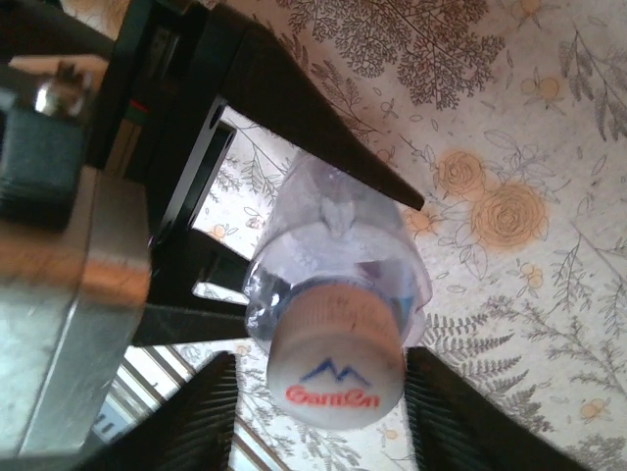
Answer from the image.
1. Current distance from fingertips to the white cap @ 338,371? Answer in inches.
Close to 0.5 inches.
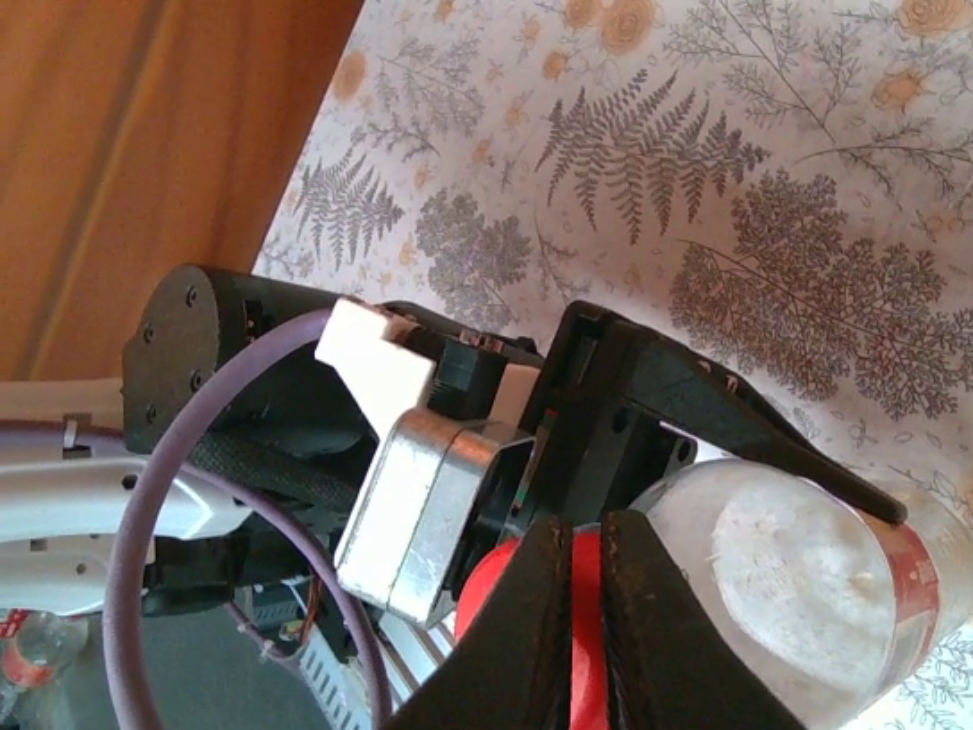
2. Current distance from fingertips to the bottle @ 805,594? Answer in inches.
Close to 4.2 inches.
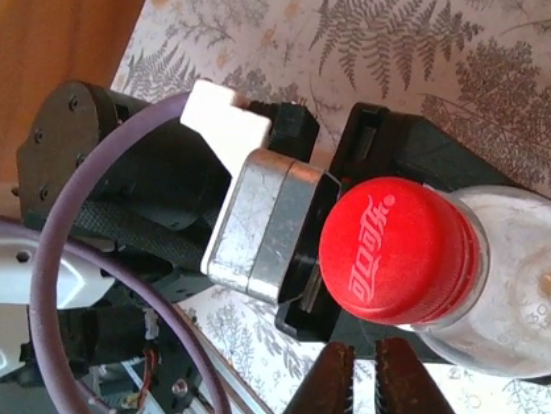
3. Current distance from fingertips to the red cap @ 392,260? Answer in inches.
Close to 0.8 inches.
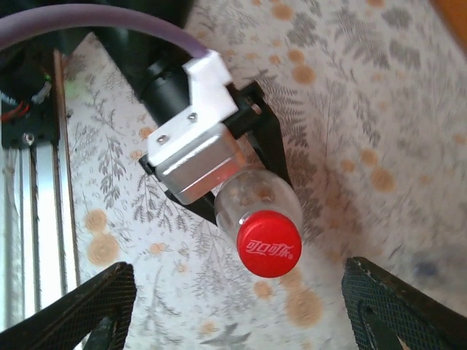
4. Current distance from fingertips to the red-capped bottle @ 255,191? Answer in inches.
Close to 3.4 inches.
